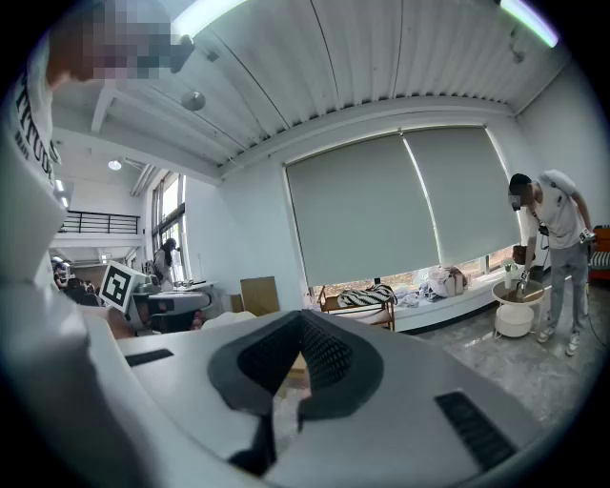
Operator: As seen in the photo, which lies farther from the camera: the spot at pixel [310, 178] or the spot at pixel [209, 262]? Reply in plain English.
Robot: From the camera's viewpoint, the farther of the spot at pixel [310, 178] and the spot at pixel [209, 262] is the spot at pixel [209, 262].
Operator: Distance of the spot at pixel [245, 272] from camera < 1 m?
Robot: no
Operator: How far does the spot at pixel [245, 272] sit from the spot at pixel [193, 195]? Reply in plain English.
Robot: Measured in 3D, the distance from the spot at pixel [193, 195] to the spot at pixel [245, 272] is 2.12 m.
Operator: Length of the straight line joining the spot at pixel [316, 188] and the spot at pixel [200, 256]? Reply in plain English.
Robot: The spot at pixel [200, 256] lies at a distance from the spot at pixel [316, 188] of about 2.46 m.
